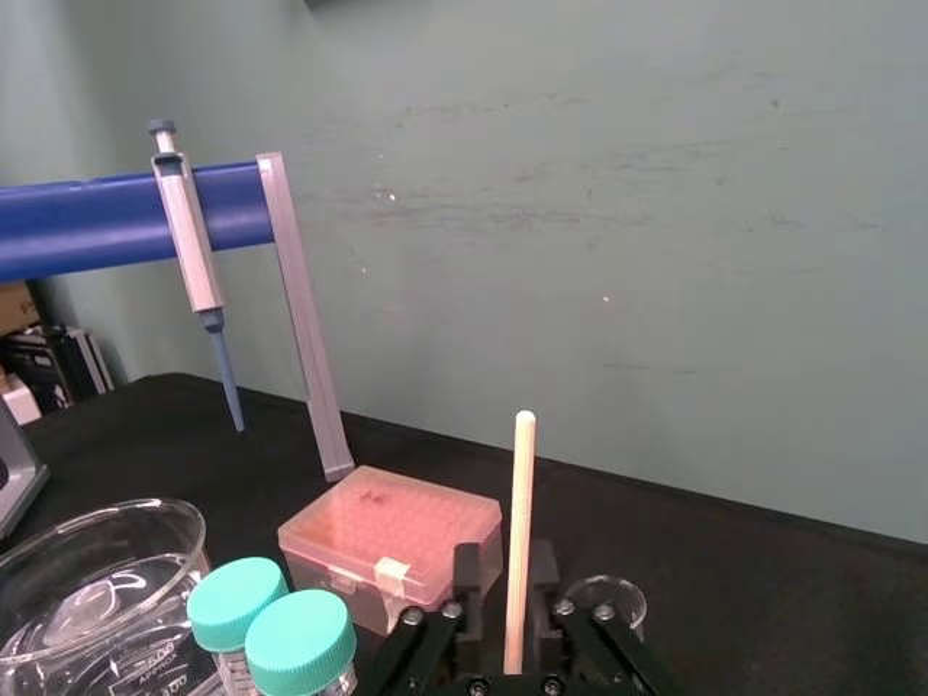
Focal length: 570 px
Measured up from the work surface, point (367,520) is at 54 millimeters.
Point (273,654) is 122 millimeters above the work surface.
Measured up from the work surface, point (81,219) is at 243 millimeters.
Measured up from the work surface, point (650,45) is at 342 millimeters.
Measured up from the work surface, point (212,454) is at 0 millimeters.
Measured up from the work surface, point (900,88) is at 273 millimeters.
